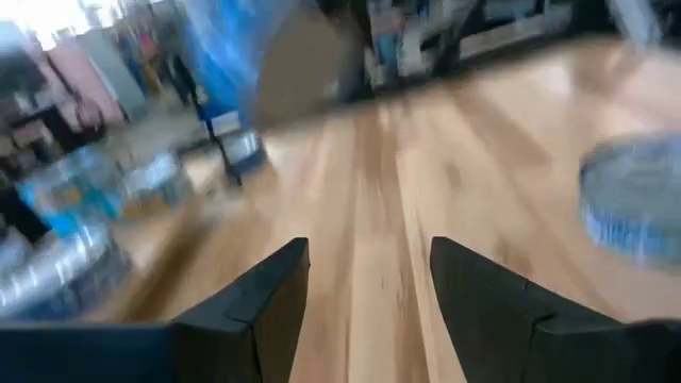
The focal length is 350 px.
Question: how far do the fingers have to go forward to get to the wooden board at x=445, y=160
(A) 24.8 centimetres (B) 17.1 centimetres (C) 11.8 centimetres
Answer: A

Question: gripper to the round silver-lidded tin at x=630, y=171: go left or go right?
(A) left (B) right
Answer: B

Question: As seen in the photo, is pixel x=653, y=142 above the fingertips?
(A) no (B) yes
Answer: B

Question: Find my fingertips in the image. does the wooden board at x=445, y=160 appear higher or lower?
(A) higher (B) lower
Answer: A

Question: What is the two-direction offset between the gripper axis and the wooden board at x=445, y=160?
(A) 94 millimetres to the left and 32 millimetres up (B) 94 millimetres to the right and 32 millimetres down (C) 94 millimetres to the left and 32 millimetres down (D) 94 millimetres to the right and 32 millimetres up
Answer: B

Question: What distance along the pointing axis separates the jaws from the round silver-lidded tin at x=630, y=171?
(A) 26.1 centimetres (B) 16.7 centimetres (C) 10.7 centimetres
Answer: C

